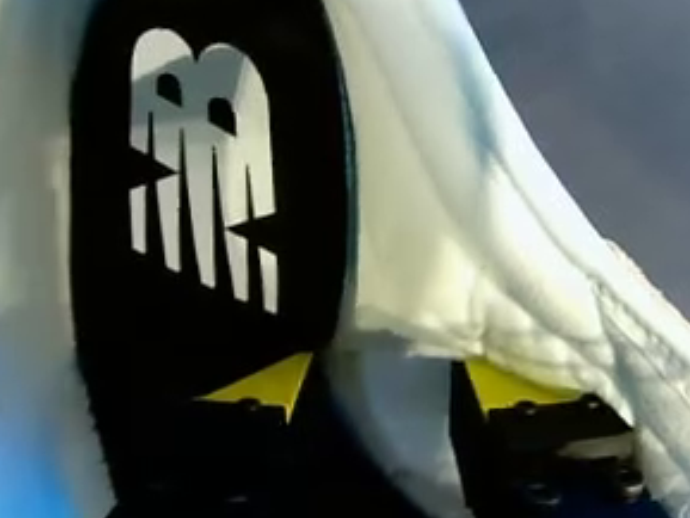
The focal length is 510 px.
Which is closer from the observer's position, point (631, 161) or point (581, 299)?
point (581, 299)

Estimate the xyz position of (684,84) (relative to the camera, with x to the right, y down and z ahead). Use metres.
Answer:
(0.139, -0.066, 0.164)

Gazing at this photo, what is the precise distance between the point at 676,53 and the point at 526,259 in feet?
0.505

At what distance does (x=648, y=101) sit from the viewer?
6.32 inches

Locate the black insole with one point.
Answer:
[206, 177]

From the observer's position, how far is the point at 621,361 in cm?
8.4

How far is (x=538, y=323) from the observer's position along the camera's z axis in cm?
8.8

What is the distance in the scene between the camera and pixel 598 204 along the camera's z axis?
6.25 inches

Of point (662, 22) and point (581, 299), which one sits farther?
point (662, 22)

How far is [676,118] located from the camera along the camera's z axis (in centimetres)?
16.4

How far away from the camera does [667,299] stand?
0.168m

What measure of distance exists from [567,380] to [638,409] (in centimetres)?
1.6

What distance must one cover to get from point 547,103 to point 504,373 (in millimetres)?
101

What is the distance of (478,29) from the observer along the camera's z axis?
0.478 ft

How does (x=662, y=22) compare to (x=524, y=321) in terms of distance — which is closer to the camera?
(x=524, y=321)

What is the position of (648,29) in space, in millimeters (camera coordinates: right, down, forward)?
(121, -87, 159)

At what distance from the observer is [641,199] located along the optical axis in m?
0.162
